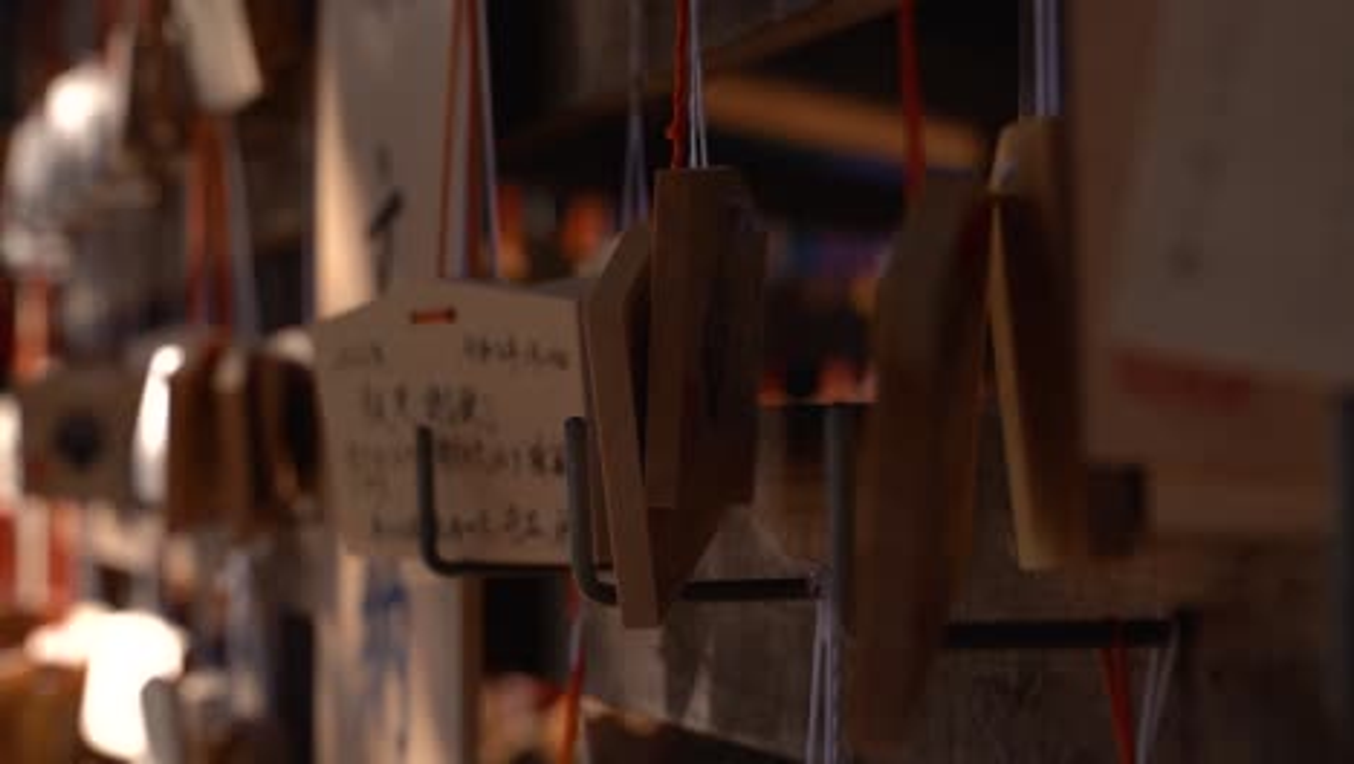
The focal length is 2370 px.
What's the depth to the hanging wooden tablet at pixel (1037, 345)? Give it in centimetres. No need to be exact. Approximately 50 cm.
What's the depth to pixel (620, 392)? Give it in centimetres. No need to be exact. Approximately 54 cm.
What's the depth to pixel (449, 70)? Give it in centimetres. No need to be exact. Approximately 66 cm.
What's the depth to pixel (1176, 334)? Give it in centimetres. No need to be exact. Approximately 47 cm.
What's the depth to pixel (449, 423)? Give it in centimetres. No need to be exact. Approximately 62 cm.
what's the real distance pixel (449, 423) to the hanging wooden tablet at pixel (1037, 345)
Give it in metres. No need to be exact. They're about 0.18 m apart.
